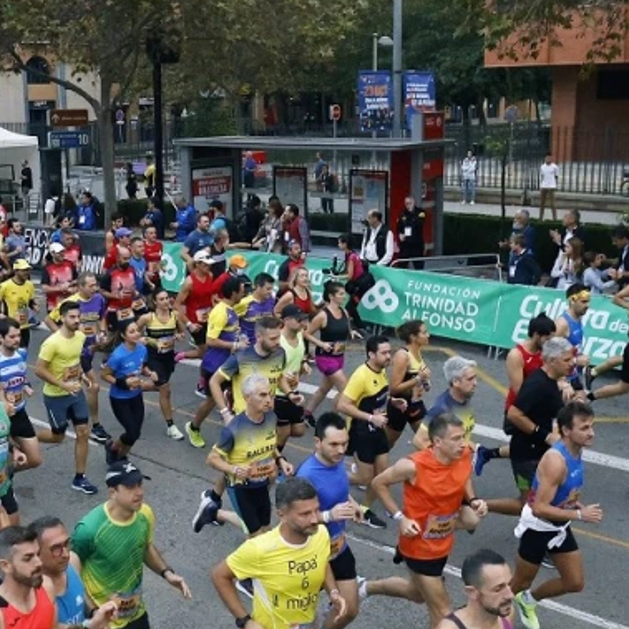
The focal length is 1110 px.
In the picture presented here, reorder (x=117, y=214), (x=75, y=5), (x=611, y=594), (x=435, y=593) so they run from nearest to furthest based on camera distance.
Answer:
(x=435, y=593) → (x=611, y=594) → (x=75, y=5) → (x=117, y=214)

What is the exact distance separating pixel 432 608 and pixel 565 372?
8.11ft

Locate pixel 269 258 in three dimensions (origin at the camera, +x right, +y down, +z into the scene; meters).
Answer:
(-0.74, -0.92, 18.38)

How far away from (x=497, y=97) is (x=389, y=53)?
22.5ft

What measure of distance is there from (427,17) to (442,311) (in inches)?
1325

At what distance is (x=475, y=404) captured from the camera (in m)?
13.7

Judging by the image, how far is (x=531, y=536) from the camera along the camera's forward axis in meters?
7.17

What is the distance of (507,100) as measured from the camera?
49146 mm

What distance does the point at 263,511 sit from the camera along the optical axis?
7880 millimetres

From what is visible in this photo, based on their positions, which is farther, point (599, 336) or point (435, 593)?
point (599, 336)

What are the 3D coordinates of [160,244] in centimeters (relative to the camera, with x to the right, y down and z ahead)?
(-273, -123, 1964)

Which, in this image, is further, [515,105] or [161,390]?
[515,105]

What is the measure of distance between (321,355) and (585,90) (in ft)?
92.6

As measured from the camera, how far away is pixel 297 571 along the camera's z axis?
534 cm

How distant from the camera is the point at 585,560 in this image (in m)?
8.99

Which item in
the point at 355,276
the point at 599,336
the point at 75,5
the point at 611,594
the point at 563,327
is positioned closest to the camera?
the point at 611,594

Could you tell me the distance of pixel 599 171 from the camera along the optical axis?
105 feet

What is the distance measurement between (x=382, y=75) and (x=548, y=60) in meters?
4.40

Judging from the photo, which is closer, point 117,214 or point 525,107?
point 117,214

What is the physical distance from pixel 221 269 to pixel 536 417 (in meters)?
7.54

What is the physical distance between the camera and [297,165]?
24.7 m

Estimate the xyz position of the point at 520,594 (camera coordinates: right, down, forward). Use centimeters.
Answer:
(142, 193, 763)

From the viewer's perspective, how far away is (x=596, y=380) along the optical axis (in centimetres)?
1454
